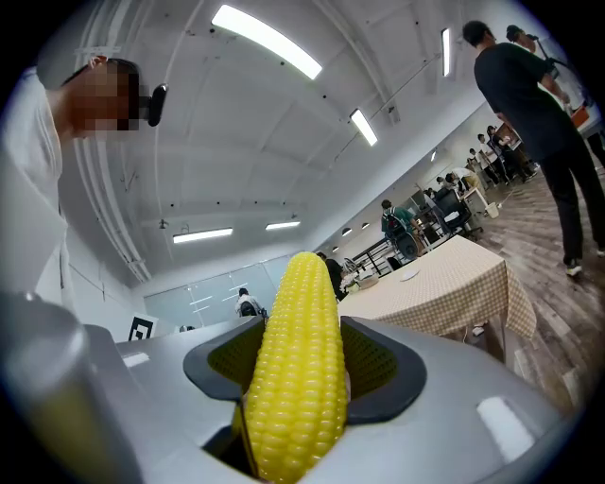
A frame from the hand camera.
depth at the spot at (216,240) - 3.75 m
the spot at (233,278) distance from the spot at (216,240) - 1.22 m
distant one of the spot at (304,148), the spot at (261,230) - the spot at (261,230)
closest to lens, the spot at (200,276) or the spot at (312,187) - the spot at (200,276)
sensor-to-spot at (233,278) distance - 3.53 m
estimated depth of the spot at (196,254) - 3.23 m
spatial distance the spot at (312,187) to the spot at (304,148) - 1.59 m
